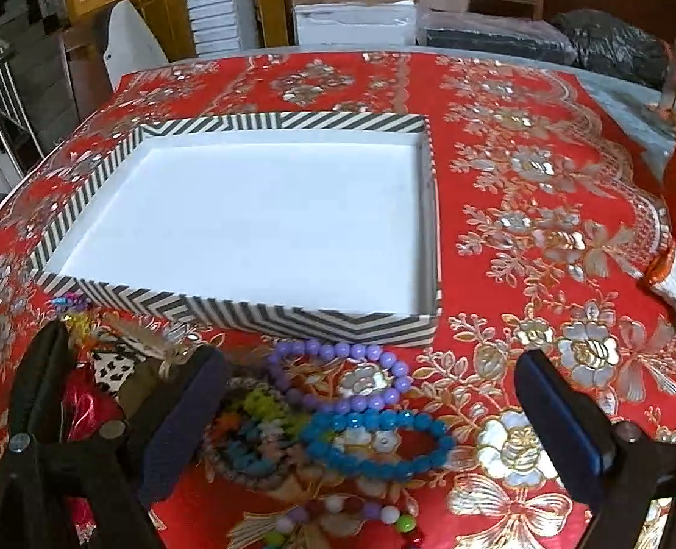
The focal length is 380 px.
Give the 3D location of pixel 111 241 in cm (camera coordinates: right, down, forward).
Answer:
(-21.1, -2.6, 30.1)

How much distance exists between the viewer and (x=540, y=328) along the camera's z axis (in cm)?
21.6

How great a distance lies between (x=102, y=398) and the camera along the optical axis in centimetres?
18.9

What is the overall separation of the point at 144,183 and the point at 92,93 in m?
1.146

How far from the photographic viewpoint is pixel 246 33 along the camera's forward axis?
3.603 feet

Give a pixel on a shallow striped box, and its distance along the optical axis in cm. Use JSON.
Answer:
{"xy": [238, 312], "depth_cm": 21.1}

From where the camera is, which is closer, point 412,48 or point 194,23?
point 412,48

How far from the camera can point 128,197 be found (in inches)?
13.48

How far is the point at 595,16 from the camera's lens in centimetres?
56.2

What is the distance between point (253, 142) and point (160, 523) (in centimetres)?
35.4

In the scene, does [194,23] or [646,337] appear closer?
[646,337]

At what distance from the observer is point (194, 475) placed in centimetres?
17.6

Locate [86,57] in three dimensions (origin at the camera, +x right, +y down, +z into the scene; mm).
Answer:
(-954, -766, 971)

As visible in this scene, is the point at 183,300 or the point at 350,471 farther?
the point at 183,300

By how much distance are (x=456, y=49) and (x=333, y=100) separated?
1.194 ft

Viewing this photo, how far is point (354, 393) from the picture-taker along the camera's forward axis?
0.204 m

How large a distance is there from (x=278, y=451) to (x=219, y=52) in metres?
1.338

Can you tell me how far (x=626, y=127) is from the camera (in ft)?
1.289
